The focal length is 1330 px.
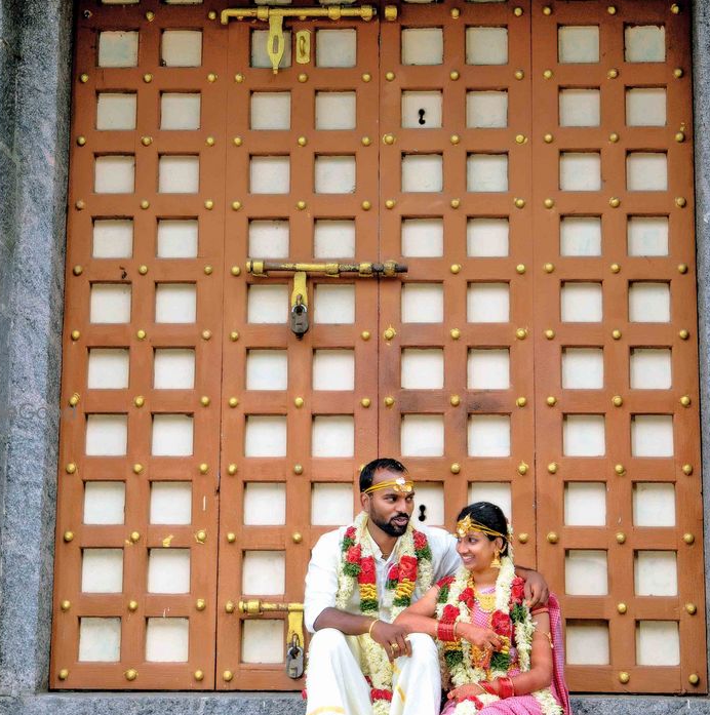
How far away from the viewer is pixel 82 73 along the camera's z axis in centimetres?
551

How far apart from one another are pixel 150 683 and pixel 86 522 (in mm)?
677

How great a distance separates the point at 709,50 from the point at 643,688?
2473 millimetres

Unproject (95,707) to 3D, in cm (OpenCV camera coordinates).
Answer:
(-97, 130, 494)

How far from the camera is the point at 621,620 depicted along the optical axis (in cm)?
497

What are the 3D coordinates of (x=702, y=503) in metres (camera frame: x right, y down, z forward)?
(1.32, 0.56, 5.03)

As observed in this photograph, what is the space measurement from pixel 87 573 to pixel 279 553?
0.76m

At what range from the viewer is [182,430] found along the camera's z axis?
5.25m

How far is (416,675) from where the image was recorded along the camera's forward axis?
4391 mm

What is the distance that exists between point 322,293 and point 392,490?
3.30 feet

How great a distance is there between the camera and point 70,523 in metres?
5.20

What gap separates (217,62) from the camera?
548 cm

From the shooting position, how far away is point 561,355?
519cm

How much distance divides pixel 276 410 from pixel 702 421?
5.40 ft

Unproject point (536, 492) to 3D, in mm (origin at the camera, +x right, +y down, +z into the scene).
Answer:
(695, 520, 5073)

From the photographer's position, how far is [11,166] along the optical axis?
5.22m

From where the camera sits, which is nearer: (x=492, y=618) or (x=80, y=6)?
(x=492, y=618)

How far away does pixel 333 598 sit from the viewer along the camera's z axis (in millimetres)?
4654

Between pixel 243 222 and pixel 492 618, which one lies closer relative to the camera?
pixel 492 618

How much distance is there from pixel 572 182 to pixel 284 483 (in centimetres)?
167

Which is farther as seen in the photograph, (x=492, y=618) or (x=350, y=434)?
(x=350, y=434)
